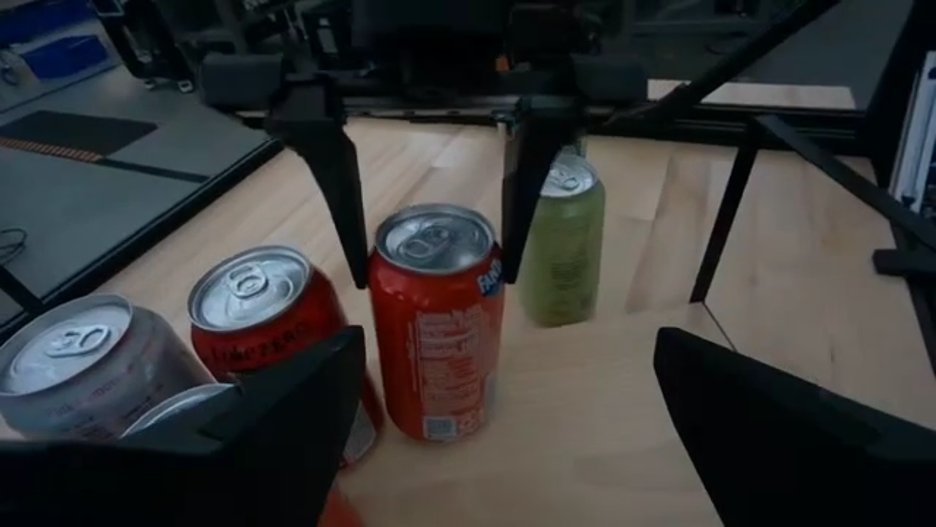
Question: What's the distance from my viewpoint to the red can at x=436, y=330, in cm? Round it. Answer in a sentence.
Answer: In this image, the depth of the red can at x=436, y=330 is roughly 20 cm.

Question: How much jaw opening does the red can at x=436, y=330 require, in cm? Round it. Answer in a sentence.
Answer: Side to side, the width of the red can at x=436, y=330 is about 6 cm.

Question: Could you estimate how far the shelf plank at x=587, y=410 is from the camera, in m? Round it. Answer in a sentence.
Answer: The camera is separated from the shelf plank at x=587, y=410 by 0.28 m.

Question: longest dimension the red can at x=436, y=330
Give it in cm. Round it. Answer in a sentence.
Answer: At its longest, the red can at x=436, y=330 measures roughly 13 cm.

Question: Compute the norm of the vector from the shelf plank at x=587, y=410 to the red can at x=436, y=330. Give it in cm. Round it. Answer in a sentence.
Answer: From the shelf plank at x=587, y=410 to the red can at x=436, y=330 it is 13 cm.

